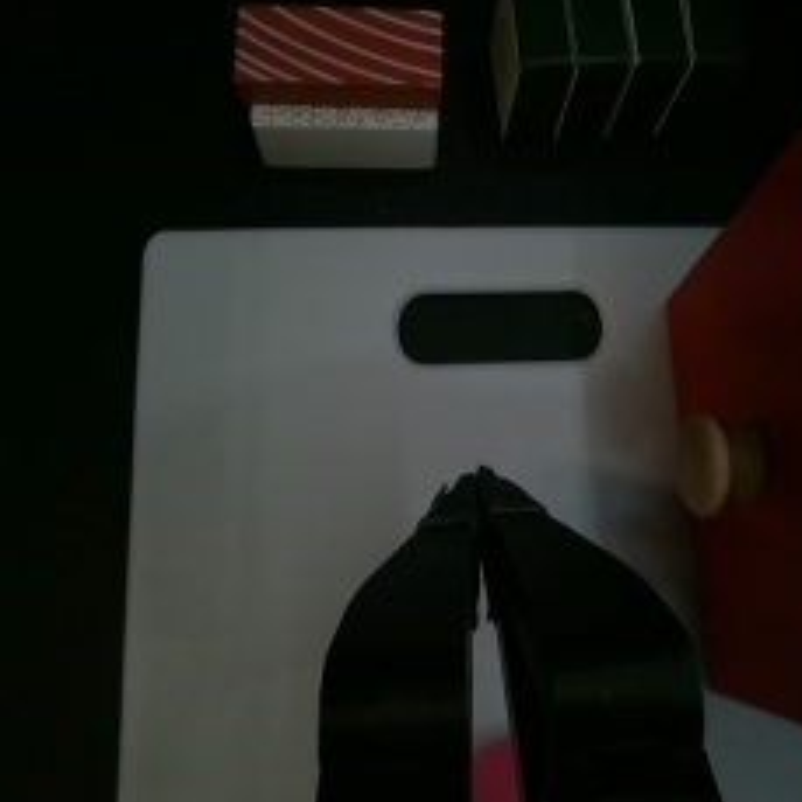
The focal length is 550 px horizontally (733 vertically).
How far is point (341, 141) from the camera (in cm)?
22.2
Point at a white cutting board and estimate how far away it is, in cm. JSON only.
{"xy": [246, 516], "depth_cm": 20.7}
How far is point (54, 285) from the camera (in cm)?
22.2
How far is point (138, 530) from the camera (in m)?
0.205
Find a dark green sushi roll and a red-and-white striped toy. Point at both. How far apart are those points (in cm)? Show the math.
Dark green sushi roll: pixel (593, 40), depth ≈ 20.7 cm
Red-and-white striped toy: pixel (344, 68), depth ≈ 20.7 cm
Gap in the image plane ≈ 9.5 cm
Depth gap = 20.7 - 20.7 = 0.0 cm
Total distance = √(gap in the image plane² + depth gap²) = √(9.5² + 0.0²) = 9.5 cm
